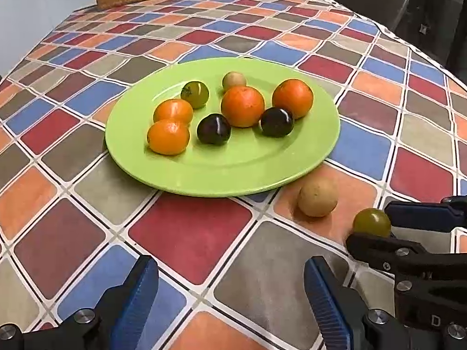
check: width of the larger orange @ (x=243, y=105) < 2 centimetres? -> no
Give the depth of the round green plate @ (x=251, y=164) relative to the camera. Round it. -> about 22 centimetres
